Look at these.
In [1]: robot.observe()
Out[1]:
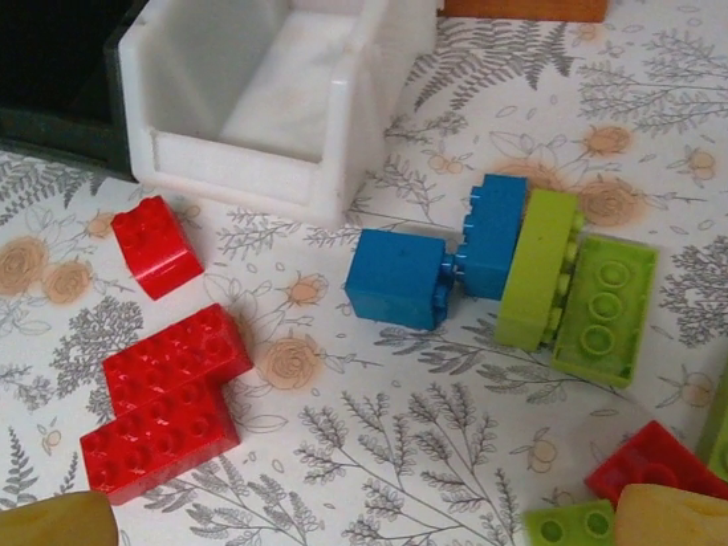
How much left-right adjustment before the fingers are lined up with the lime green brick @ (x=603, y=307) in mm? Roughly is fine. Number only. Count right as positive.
+105
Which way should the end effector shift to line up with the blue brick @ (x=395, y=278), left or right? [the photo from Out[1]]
right
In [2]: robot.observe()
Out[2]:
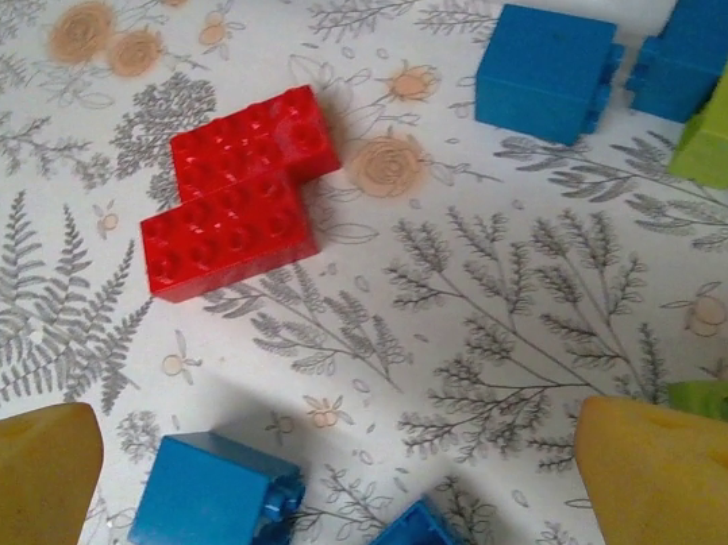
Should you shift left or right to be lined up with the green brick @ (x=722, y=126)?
right
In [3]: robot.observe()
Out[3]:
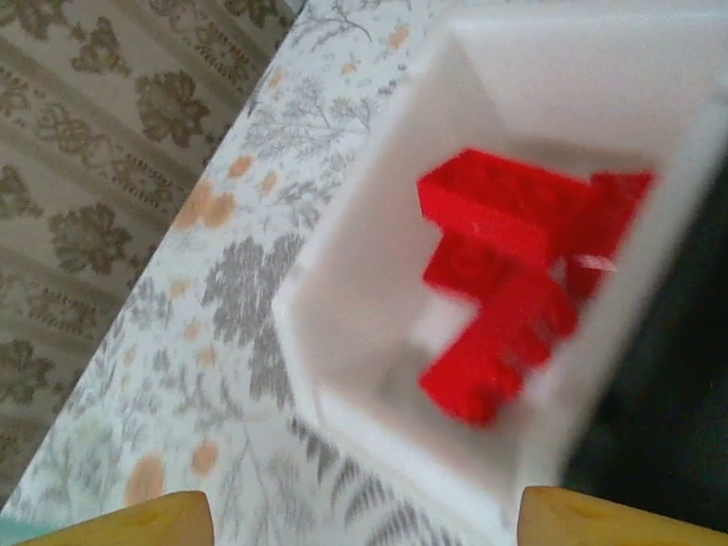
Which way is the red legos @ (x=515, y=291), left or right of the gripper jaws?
right
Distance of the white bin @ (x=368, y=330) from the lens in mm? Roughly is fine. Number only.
230
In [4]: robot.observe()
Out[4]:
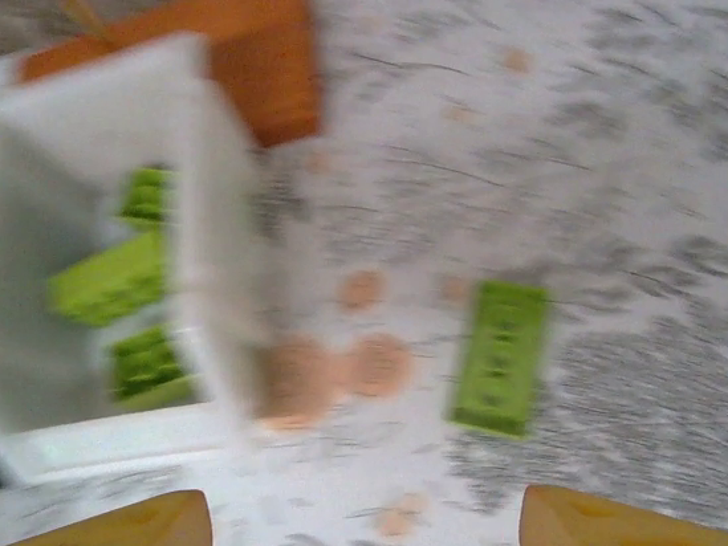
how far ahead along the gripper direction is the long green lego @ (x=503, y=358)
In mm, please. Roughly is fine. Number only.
119
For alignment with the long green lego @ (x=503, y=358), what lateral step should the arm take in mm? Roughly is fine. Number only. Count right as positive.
+60
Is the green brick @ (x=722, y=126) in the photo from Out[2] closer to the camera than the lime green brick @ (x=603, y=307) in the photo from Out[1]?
yes
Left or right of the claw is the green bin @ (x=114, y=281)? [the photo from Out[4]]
left
